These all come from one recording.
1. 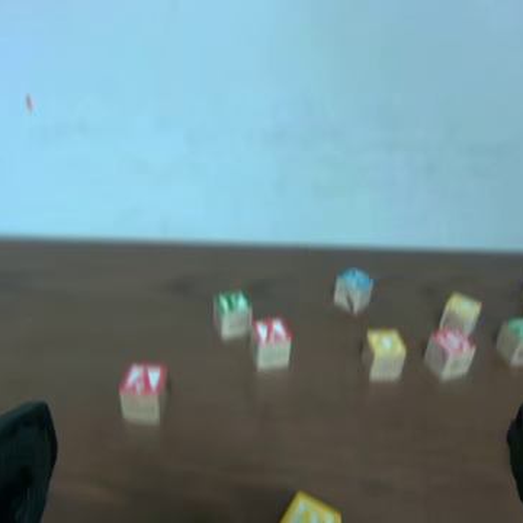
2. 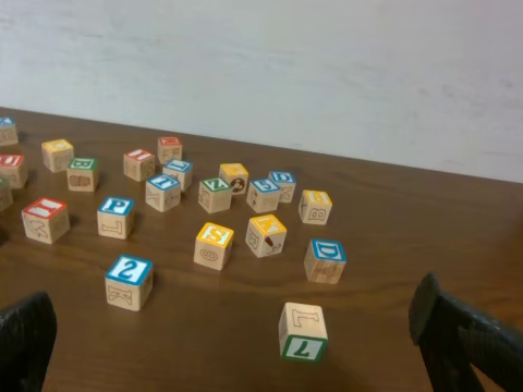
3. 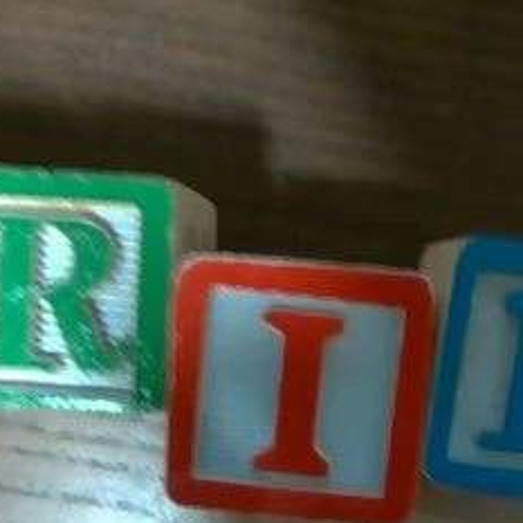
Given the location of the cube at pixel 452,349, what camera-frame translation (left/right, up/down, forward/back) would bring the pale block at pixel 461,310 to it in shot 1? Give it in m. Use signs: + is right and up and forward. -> -0.028, -0.030, -0.054
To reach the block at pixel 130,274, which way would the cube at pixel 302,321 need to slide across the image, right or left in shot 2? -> left
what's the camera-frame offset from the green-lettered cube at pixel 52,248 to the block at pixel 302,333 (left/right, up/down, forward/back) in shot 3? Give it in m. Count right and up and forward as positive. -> 0.028, -0.010, 0.000
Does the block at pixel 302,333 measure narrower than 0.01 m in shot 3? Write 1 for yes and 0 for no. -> 0
